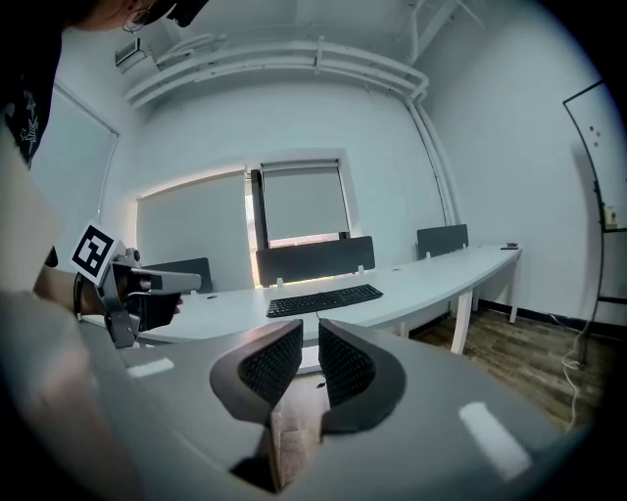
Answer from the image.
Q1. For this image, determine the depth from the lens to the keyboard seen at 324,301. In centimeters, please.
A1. 53.3

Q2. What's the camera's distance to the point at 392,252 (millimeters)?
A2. 1111

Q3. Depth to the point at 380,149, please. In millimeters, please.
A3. 1139

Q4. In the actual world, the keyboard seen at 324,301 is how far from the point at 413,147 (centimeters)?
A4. 178.8

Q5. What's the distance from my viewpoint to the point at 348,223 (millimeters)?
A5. 1265

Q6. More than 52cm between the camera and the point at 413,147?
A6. Yes

